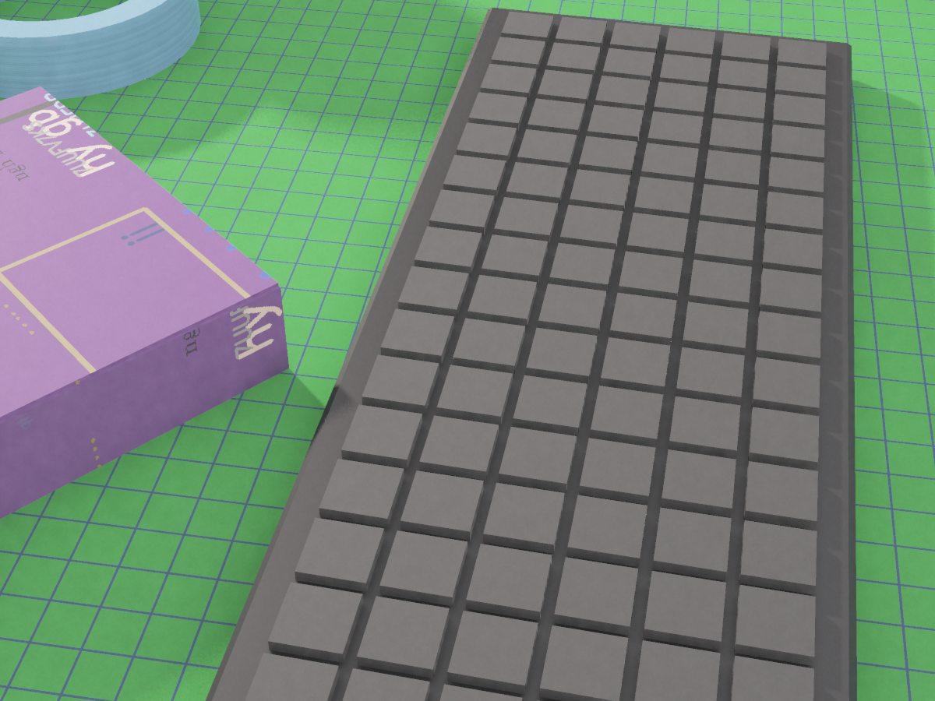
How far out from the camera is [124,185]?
1.289 ft

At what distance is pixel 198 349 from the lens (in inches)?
13.84

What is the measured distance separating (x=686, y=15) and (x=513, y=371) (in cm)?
23.3

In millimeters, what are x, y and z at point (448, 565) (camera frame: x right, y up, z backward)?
(-4, -47, -304)

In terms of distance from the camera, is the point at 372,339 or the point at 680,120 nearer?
the point at 372,339

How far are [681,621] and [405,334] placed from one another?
111 mm

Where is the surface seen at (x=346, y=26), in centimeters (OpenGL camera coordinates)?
(-4.5, 12.2, -52.4)

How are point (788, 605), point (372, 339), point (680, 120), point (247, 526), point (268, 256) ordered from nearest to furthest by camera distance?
point (788, 605), point (247, 526), point (372, 339), point (268, 256), point (680, 120)

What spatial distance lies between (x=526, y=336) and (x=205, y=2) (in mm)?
244

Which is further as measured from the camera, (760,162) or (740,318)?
(760,162)

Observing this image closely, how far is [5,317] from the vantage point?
34.9 cm

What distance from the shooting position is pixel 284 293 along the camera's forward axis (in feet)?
1.322

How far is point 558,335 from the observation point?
1.191 ft

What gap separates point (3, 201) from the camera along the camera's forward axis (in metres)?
0.387

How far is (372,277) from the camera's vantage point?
16.09 inches

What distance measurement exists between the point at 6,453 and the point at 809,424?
0.628ft

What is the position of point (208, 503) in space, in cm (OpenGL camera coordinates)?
(-6.3, -3.7, -34.1)

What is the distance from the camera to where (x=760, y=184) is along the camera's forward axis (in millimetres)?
421

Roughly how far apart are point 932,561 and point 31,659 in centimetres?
20.7

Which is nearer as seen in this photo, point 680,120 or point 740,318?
point 740,318

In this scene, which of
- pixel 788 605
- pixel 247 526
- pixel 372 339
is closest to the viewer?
pixel 788 605

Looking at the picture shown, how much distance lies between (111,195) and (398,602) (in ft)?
0.521

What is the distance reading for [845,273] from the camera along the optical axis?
38.8 cm
